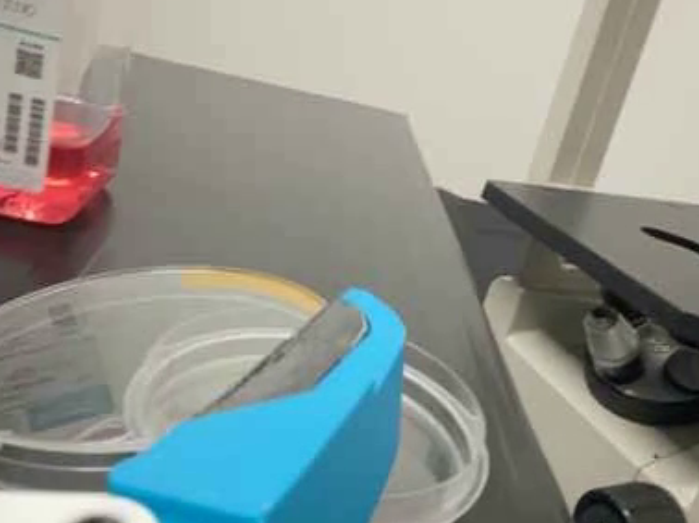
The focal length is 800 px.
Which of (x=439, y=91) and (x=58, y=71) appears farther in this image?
(x=439, y=91)

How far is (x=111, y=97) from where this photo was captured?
1.112 ft

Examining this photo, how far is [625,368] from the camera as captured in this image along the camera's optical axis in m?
0.403

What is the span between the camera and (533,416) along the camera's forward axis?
451 millimetres

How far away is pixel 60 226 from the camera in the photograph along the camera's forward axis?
1.070 ft

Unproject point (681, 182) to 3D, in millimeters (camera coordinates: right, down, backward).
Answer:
(474, -114, -1129)

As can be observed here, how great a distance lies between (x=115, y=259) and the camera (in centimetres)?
30.8

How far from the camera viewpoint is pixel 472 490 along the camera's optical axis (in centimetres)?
20.2

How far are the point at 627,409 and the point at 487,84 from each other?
75.2 cm

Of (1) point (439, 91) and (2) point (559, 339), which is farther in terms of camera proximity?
(1) point (439, 91)

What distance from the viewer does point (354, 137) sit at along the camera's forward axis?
58.7cm

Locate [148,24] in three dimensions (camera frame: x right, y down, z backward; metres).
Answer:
(-0.265, -0.314, -1.076)

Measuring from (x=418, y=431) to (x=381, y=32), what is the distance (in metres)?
0.900

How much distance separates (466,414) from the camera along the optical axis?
9.14 inches

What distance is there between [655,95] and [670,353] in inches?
30.43

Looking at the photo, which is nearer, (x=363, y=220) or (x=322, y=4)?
(x=363, y=220)

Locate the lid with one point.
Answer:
(54,368)

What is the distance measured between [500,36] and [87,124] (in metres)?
0.841
